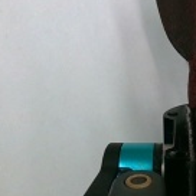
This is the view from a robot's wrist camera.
Could you estimate how far the spot at [95, 39] is from the camera? No need to be exact. Tell me briefly.
Answer: Depth: 153 mm.
How far away from the viewer does the spot at [151, 185] sit? No need to be exact. Answer in a sentence.
Answer: I'd say 66 mm.
What's the length of the vector from the spot at [162, 85] to the spot at [108, 126]? No need to be exact. Tell me briefly.
Answer: Around 29 mm, point to point.
What's the distance from my viewpoint to the spot at [162, 85]? No need to be exact. Tell me briefly.
Answer: 137 mm, roughly.
What's the difference between how far the spot at [136, 118] is and how far the spot at [189, 29] is from the camera? No need to be exact. Tell me briefly.
Answer: 31 mm, approximately.
what is distance of the spot at [159, 97] to the camera
No need to be exact. Tell me briefly.
Answer: Somewhere near 135 mm.
please estimate depth for the spot at [108, 126]
No need to be exact. Answer in a sentence.
Answer: The spot at [108, 126] sits about 138 mm away.
Not the pixel distance, the real one: how far is the spot at [151, 185] from the spot at [136, 118]? No need to be exact. Tell me briefly.
Answer: Somewhere around 70 mm.
